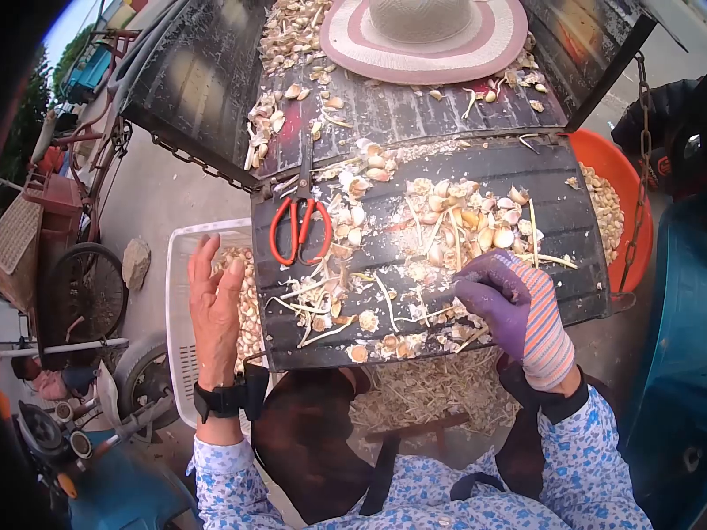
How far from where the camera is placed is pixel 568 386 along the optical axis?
164 mm

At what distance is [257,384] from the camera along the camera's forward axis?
0.29 meters

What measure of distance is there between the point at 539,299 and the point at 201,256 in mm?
332

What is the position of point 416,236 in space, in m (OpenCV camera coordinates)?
(0.082, -0.038, 0.347)

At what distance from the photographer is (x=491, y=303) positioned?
195 mm

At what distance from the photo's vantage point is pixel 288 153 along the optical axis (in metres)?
0.40

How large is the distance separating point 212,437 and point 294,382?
0.21m

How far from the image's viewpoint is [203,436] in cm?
22.9

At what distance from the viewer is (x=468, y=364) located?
25.12 inches

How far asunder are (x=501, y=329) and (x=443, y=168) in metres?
0.25

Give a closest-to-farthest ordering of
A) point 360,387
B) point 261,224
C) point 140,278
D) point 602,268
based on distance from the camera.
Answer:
1. point 602,268
2. point 261,224
3. point 360,387
4. point 140,278

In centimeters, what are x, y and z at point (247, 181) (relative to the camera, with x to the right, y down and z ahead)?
(-17.9, -13.6, 41.3)

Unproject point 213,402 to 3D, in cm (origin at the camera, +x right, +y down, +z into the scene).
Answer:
(-15.0, 13.9, 22.8)

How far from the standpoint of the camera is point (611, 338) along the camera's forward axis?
1.830 feet

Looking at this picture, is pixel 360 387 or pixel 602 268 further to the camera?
pixel 360 387

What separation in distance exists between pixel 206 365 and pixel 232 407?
0.200ft

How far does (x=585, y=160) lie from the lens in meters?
0.59

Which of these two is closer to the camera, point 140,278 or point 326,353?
point 326,353

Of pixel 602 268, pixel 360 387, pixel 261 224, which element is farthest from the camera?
pixel 360 387

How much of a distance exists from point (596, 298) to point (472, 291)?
0.26 meters

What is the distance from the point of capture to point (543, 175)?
0.31 meters

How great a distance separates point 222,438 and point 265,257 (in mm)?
269
